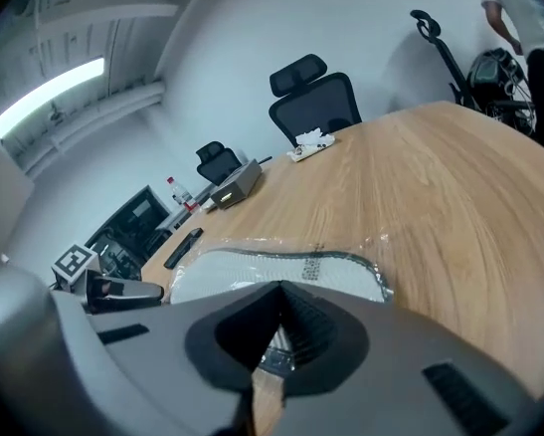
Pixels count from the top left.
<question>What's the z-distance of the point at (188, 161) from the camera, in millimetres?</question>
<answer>~2307 millimetres</answer>
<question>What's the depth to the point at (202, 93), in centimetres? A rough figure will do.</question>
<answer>~141 centimetres</answer>
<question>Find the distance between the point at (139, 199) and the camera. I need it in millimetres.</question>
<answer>~2044 millimetres</answer>
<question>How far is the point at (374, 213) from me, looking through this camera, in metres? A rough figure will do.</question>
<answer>~0.15 metres</answer>
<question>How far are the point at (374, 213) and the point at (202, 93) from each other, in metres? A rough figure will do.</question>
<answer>~2.18 metres</answer>
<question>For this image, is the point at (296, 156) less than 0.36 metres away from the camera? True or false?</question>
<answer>false</answer>
